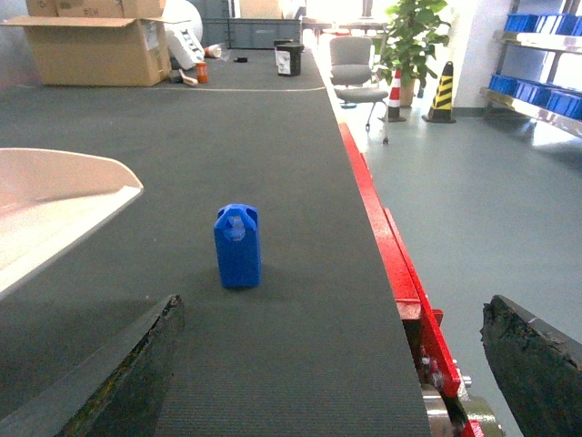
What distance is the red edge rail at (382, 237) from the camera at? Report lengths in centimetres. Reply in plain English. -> It's about 52.9 cm away.
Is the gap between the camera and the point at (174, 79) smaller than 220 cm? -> yep
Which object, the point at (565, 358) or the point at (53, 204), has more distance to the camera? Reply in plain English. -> It would be the point at (53, 204).
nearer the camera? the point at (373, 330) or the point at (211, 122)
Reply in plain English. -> That's the point at (373, 330).
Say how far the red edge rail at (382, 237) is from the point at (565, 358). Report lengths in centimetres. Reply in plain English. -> Looks like 46.1 cm.
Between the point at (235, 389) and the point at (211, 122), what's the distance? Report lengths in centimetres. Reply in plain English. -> Somewhere around 87.3 cm.
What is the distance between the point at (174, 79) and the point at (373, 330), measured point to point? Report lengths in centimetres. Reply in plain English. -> It's about 151.3 cm.
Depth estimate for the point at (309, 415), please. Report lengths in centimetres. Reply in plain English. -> Depth: 29.6 cm.
